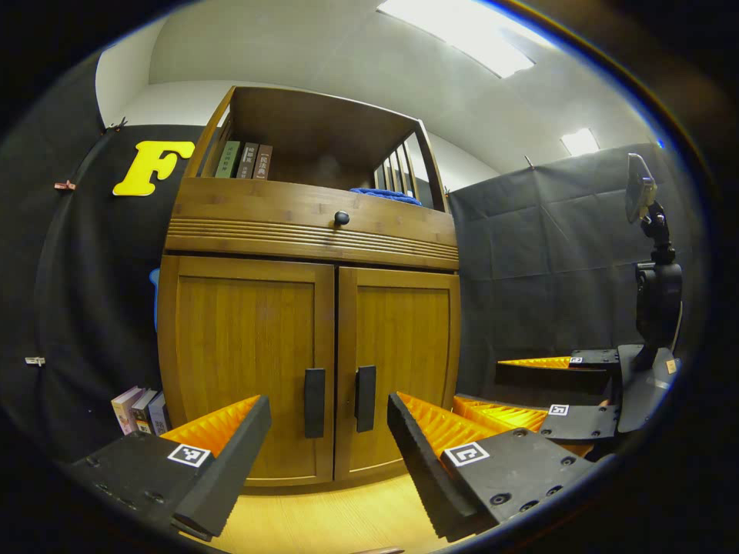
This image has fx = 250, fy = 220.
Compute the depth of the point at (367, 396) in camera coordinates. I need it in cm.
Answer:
The point at (367, 396) sits about 36.1 cm away.
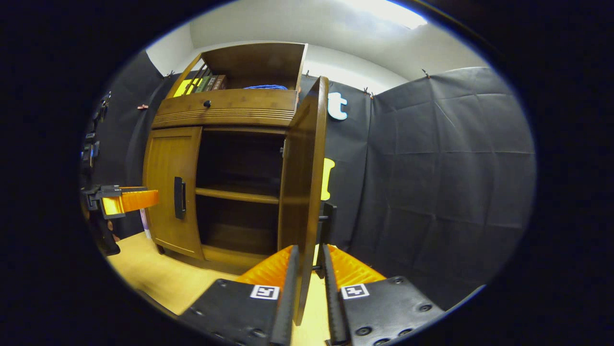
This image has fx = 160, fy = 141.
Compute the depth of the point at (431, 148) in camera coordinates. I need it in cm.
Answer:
The point at (431, 148) sits about 79.8 cm away.
